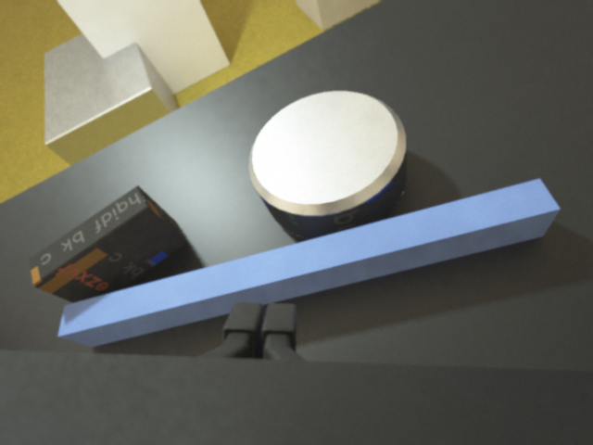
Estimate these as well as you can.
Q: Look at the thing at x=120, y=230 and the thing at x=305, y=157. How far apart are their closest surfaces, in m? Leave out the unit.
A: 0.055
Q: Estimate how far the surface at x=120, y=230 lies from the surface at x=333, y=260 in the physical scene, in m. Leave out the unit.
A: 0.113
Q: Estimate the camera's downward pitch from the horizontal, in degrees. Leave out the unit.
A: 56
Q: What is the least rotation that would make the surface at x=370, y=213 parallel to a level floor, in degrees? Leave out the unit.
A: 90
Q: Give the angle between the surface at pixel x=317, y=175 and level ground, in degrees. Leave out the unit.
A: 0
